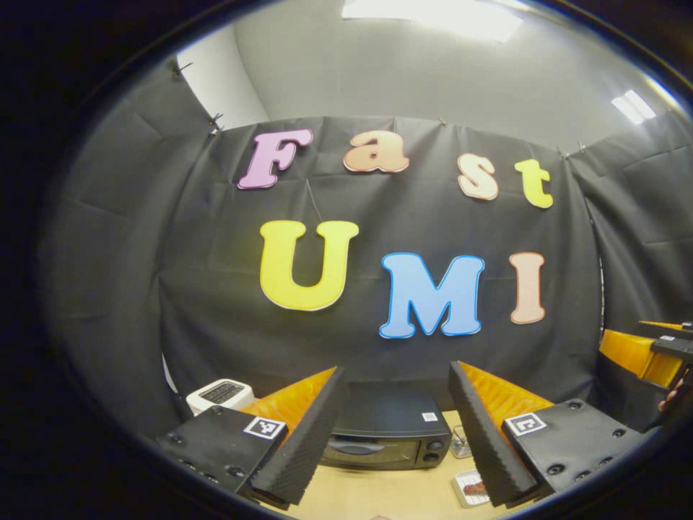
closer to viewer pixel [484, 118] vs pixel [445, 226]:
pixel [445, 226]
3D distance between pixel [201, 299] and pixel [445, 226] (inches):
38.4
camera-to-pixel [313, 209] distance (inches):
31.6
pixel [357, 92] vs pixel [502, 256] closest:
pixel [502, 256]
